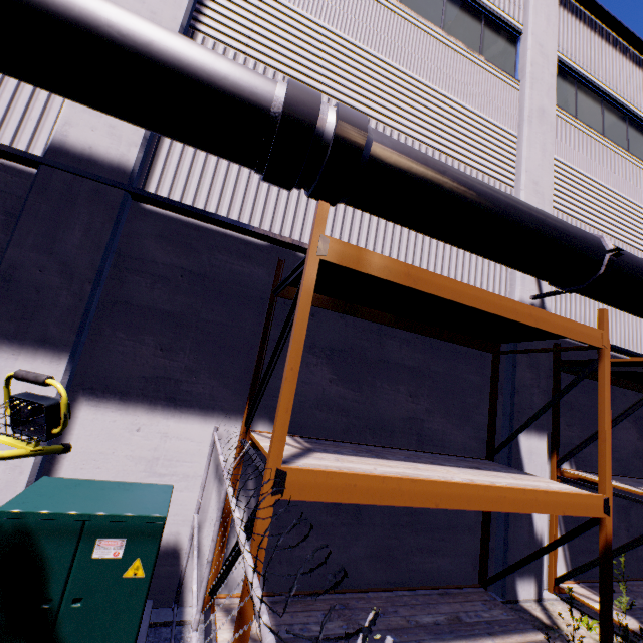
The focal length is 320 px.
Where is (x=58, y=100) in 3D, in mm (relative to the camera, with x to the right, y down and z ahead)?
(-3486, -2926, 4266)

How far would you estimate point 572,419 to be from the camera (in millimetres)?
6926

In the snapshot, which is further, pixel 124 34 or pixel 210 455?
pixel 210 455

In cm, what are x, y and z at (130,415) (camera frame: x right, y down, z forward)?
(-242, 119, 407)

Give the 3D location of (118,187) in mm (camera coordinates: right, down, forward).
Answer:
(-2625, -1731, 4148)

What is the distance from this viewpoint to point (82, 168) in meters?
4.07

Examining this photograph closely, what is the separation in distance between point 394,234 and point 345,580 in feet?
18.5

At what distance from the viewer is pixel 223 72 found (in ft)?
11.2

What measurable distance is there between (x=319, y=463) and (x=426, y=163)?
3.99 m

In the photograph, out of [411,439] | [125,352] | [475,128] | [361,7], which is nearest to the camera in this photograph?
[125,352]

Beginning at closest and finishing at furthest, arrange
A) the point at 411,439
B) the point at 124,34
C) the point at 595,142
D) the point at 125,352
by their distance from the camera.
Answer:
the point at 124,34, the point at 125,352, the point at 411,439, the point at 595,142

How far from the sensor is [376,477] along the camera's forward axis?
3.07 meters

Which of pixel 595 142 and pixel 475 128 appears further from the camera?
pixel 595 142

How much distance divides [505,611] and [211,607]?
14.1 ft

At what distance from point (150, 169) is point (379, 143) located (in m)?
3.20

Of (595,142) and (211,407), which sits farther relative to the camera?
(595,142)

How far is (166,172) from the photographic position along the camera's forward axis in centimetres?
463

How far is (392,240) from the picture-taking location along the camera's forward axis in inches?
231

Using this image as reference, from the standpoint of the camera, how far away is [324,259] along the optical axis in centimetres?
319

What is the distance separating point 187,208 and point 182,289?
112cm

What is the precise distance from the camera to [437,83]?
6.85 meters

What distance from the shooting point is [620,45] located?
9938 millimetres

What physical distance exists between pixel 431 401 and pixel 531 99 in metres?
7.56
